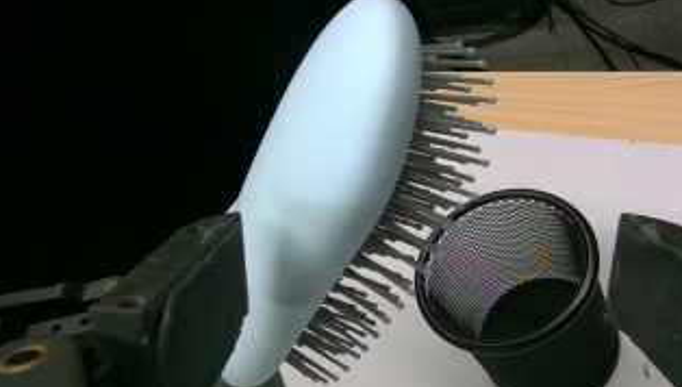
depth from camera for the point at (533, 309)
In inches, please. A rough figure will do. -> 11 in from the camera.
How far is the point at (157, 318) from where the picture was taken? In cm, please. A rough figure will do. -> It's roughly 6 cm from the lens.
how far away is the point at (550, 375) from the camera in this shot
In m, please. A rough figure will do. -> Roughly 0.22 m.
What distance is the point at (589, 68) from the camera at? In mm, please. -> Maybe 1300 mm.
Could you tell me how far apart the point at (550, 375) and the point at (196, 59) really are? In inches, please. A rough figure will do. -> About 47 in, straight-line.
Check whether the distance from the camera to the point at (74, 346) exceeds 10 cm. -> no
